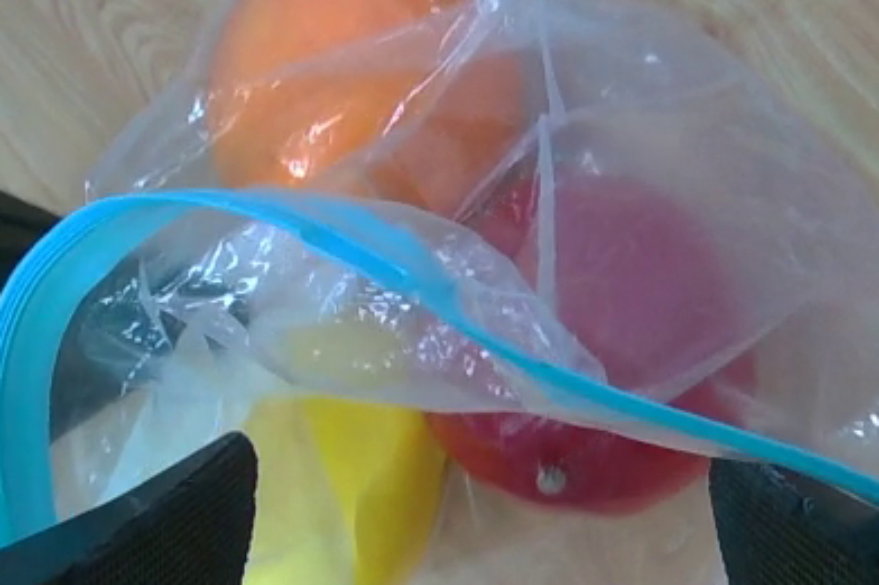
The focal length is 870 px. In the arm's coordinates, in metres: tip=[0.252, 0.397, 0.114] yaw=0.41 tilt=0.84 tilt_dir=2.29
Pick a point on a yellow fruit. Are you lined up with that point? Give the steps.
Yellow fruit: pixel (330, 509)
Going straight down, the gripper lands at: (526, 439)
Error right in the picture ~ -0.048 m
Error up in the picture ~ -0.021 m
Picture right, in the arm's axes = (cos(yaw), sin(yaw)) = (cos(0.41), sin(0.41)) = (0.917, 0.399)
Picture up, in the arm's axes = (-sin(yaw), cos(yaw)) = (-0.399, 0.917)
Move = error right * picture right + error up * picture up = -0.048 * (0.917, 0.399) + (-0.021) * (-0.399, 0.917) = (-0.036, -0.038) m
Target = tip + move = (0.252, 0.397) + (-0.036, -0.038) = (0.216, 0.359) m
Distance to move = sqrt((-0.036)**2 + (-0.038)**2) = 0.052 m
Lined up (within 0.02 m)? 0.052 >= 0.02, so no
